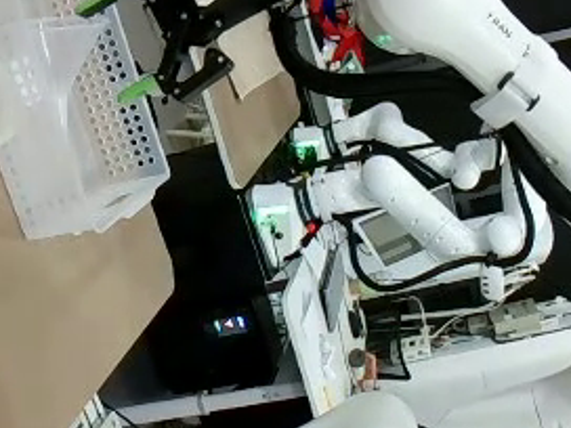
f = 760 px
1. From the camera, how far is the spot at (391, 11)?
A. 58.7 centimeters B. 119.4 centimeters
A
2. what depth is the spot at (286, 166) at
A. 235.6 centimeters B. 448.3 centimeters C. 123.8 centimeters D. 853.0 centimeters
A
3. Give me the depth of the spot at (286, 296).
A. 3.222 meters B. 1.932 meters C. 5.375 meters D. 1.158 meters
B
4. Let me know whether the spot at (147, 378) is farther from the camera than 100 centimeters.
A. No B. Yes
B
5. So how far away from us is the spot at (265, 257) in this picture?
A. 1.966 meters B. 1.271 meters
A
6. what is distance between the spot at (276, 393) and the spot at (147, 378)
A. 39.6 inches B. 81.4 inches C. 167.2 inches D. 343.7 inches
A
